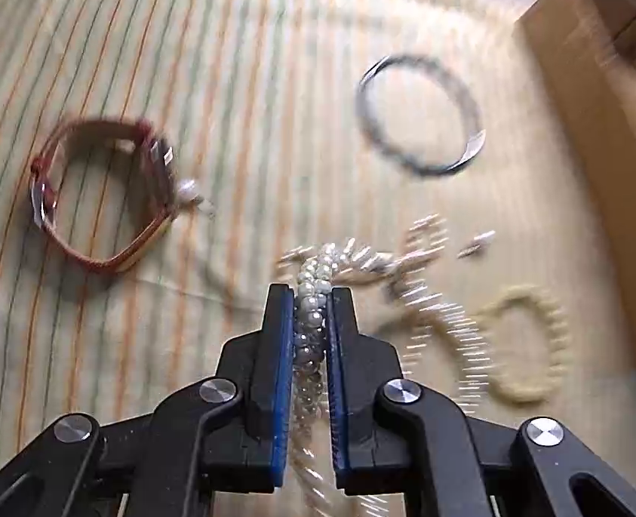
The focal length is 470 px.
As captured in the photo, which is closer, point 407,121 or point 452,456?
point 452,456

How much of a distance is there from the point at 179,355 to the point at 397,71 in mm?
178

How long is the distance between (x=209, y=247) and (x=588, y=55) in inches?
9.19

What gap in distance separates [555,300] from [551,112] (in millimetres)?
127

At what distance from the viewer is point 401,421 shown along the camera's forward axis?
3.05 inches

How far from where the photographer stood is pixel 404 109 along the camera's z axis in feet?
0.742

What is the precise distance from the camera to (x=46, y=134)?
16.4 cm

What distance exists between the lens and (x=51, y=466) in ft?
0.198

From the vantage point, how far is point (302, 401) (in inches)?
4.91

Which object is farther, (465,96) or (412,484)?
(465,96)

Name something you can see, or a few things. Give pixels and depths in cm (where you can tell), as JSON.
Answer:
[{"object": "dark bangle", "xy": [419, 118]}, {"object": "cream bead bracelet", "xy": [528, 344]}, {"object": "long white pearl necklace", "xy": [317, 280]}, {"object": "red-strapped watch", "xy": [102, 197], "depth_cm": 16.7}]

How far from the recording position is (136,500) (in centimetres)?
5.7

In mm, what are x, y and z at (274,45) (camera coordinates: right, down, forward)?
(-21, -104, 211)

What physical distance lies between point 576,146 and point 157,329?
0.256 metres

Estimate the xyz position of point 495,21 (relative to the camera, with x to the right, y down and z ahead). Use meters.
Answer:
(0.123, -0.156, 0.269)

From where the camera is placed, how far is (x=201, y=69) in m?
0.195

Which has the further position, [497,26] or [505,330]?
[497,26]

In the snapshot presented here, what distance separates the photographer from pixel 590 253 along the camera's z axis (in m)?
0.242
